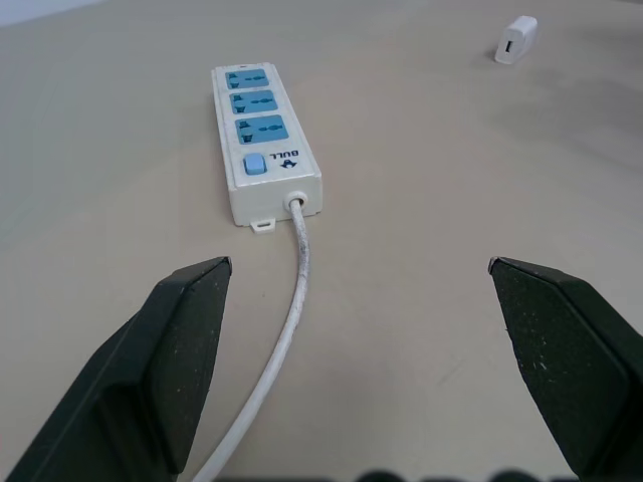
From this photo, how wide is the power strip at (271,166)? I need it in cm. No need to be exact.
5 cm
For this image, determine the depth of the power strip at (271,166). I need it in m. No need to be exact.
It's about 0.23 m away.
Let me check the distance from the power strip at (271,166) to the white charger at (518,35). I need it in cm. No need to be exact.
About 33 cm, straight-line.
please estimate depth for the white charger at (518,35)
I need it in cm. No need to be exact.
About 40 cm from the camera.
